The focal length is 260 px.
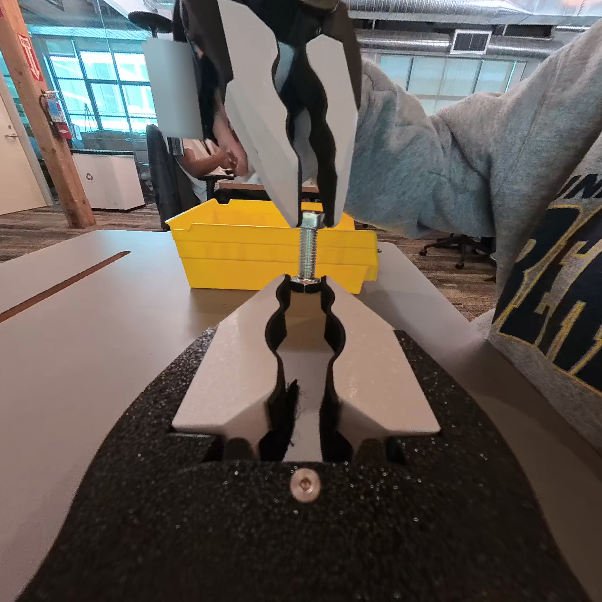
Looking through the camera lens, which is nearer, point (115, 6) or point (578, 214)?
point (578, 214)

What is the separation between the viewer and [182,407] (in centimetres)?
6.8

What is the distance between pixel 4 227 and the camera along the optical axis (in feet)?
9.57

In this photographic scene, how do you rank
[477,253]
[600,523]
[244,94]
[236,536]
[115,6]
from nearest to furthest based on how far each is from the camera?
1. [236,536]
2. [244,94]
3. [600,523]
4. [477,253]
5. [115,6]

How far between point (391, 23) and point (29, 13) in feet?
18.06

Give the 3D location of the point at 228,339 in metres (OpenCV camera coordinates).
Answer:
(-0.025, 0.013, 0.090)

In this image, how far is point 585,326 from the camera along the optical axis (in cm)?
20.6

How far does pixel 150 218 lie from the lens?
3.59 meters

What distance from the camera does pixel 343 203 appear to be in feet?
0.43

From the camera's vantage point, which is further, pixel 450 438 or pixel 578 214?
pixel 578 214

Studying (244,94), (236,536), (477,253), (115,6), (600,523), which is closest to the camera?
(236,536)

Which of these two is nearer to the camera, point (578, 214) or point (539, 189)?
point (578, 214)

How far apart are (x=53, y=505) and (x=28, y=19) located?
645.9cm

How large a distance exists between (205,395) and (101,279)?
0.46 m

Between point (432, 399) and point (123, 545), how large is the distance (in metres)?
0.07

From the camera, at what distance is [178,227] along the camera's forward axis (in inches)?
14.33

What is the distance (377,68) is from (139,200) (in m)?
4.86

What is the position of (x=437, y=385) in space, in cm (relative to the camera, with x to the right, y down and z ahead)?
(3.9, 2.4, 7.4)

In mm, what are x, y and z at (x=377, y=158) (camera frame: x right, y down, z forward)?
(77, -144, 265)

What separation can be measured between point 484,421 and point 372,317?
4.7 cm

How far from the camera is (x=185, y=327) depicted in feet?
1.03

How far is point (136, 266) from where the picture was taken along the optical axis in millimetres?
475

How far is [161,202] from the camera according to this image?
1.85 m
